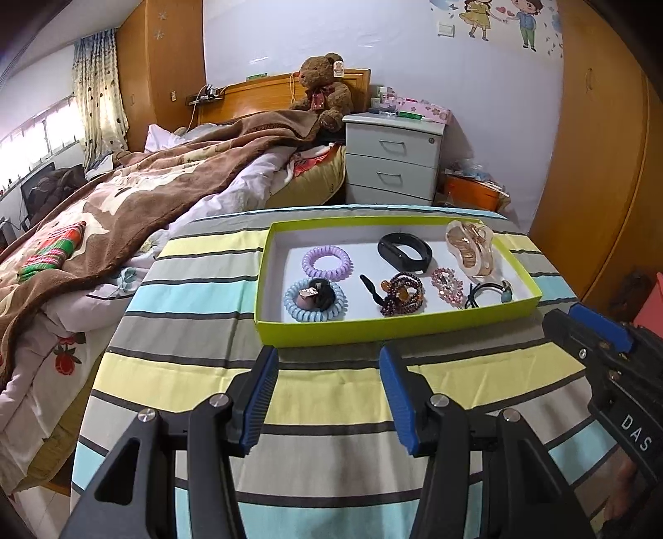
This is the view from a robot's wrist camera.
(1) Given the spot at 342,434 and the lime-green box at pixel 373,332, return the one farther from the camera.
A) the lime-green box at pixel 373,332 B) the spot at 342,434
Solution: A
(2) Given the striped tablecloth at pixel 332,394 and the pink rhinestone clip at pixel 446,286, return the one farther from the camera.
A) the pink rhinestone clip B) the striped tablecloth
Solution: A
(3) Given the grey nightstand at pixel 394,162 and the spot at 311,284, return the one farther from the camera.
A) the spot at 311,284 B) the grey nightstand at pixel 394,162
Solution: B
(4) Given the spot at 325,258 and the spot at 449,154, return the one farther from the camera.
A) the spot at 449,154 B) the spot at 325,258
Solution: A
(5) Given the spot at 258,244 and the spot at 189,139, return the one farther from the camera.
A) the spot at 258,244 B) the spot at 189,139
Solution: B
